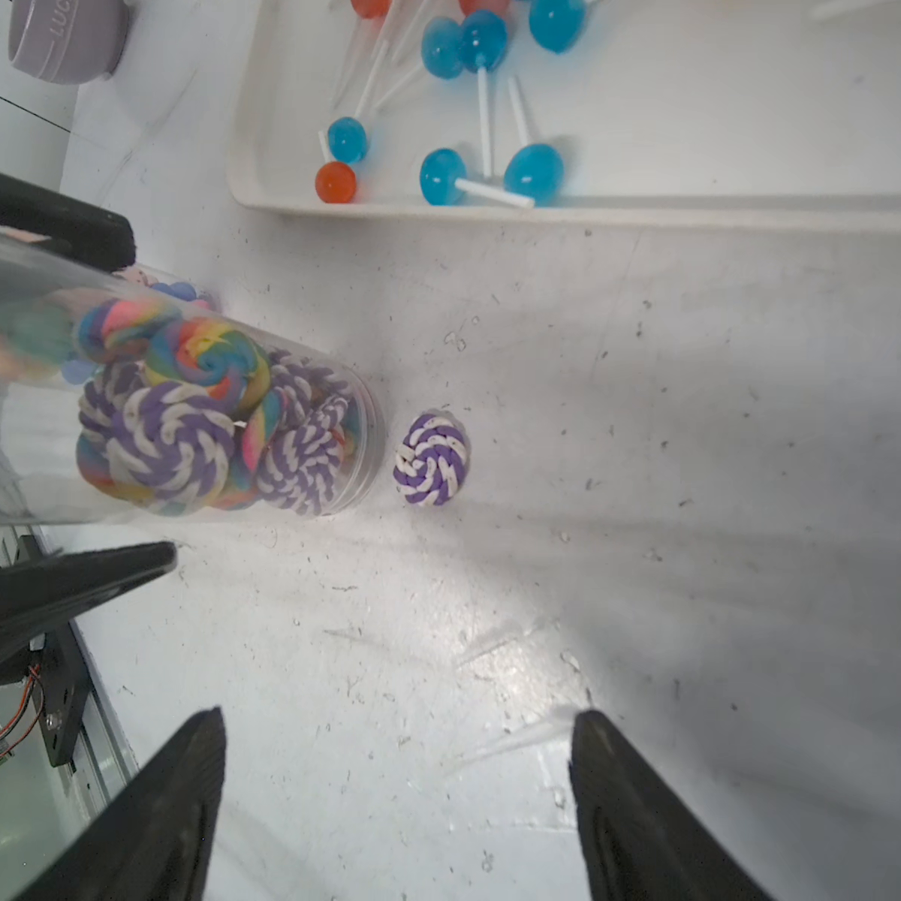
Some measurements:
In the end effector's own frame, reaching the purple-and-white swirl disc located at (433, 455) takes a move of 10 millimetres right, 18 millimetres up and 74 millimetres forward.
